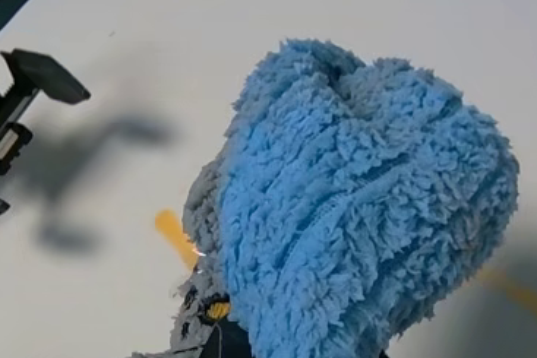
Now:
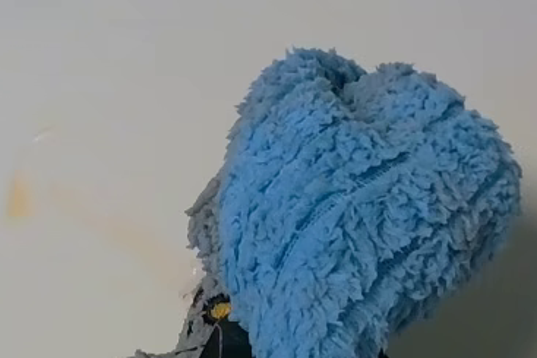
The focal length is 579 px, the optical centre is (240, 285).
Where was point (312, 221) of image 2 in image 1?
moved
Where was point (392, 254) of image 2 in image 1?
moved
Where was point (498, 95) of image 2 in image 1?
out of view
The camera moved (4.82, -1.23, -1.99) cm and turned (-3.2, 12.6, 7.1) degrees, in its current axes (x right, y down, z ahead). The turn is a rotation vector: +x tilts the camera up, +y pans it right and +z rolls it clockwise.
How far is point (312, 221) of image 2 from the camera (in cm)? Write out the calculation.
Match in image 1: it moved, so can't triangulate
Depth by eye ≈ 9.3 cm
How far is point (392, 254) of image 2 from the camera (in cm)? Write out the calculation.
Match in image 1: it moved, so can't triangulate
Depth by eye ≈ 9.1 cm
